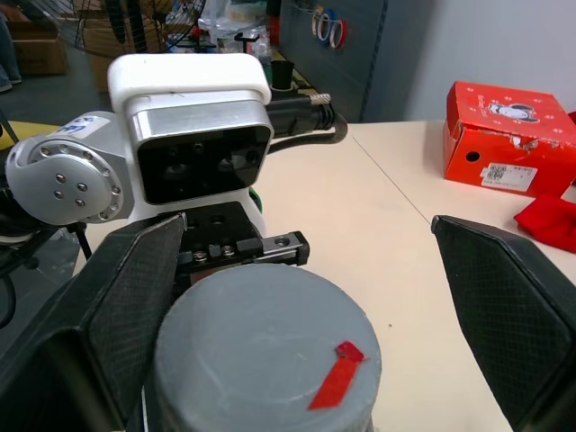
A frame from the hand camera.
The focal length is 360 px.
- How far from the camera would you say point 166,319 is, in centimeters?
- 7.7 centimeters
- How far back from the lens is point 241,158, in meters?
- 0.121 meters
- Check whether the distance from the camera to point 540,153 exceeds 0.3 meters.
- yes
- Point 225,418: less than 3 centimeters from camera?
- no
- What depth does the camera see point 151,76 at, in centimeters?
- 10.5 centimeters
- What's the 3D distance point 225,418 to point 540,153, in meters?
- 0.537 meters
